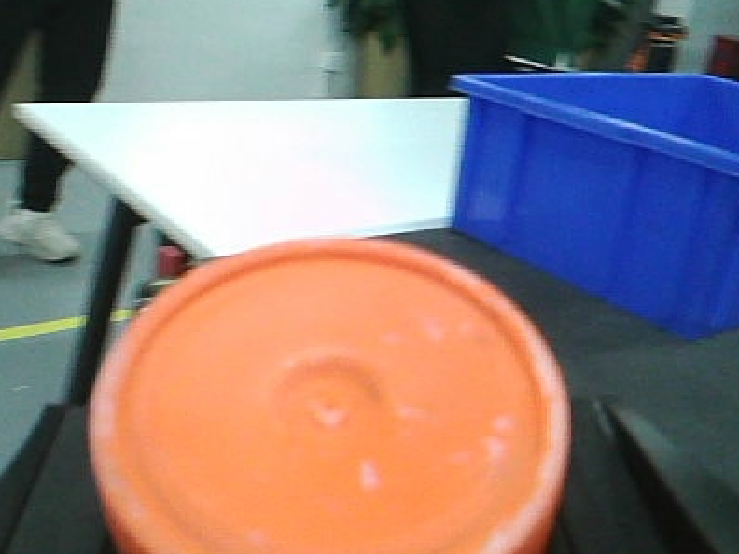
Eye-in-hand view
How far back from the lens is the orange capacitor @ (331, 441)? Give it in cm. Number only.
8.8
I need to know which is nearer the camera, the blue bin @ (693, 185) or the surface at (687, 489).
surface at (687, 489)
What distance is the surface at (609, 183) from the camera at? Give it in cm. Number only.
90.5
Work out how far the surface at (566, 327) is from the camera's viewpoint. Give it in cm. Number only.
87.0
Could you estimate how far the surface at (620, 510) is from the camera? Give it in cm. Number only.
9.4
Give me the range from the camera to the surface at (135, 138). Give it in cm. Number only.
124.2
Figure out whether the surface at (66, 457) or the surface at (6, 400) is nearer the camera.
surface at (66, 457)
The surface at (687, 489) from the blue bin @ (693, 185), distance? Give it in cm. Number only.
80.0
